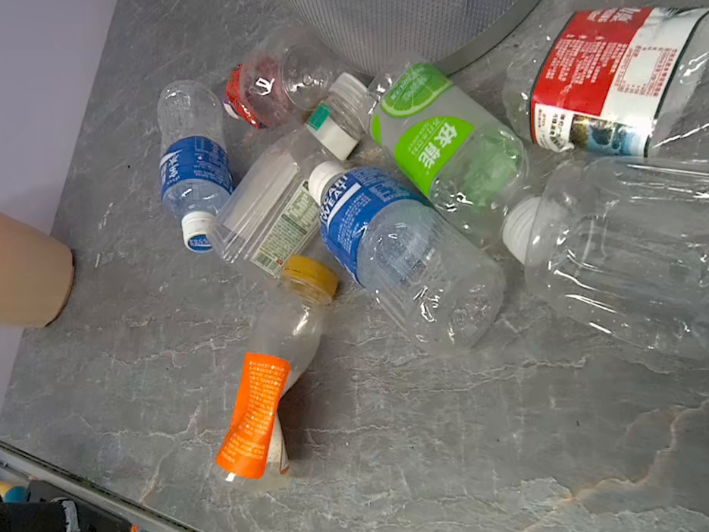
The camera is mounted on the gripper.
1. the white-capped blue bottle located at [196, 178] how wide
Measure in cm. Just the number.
6.1
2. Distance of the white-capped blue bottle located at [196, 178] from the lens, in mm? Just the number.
451
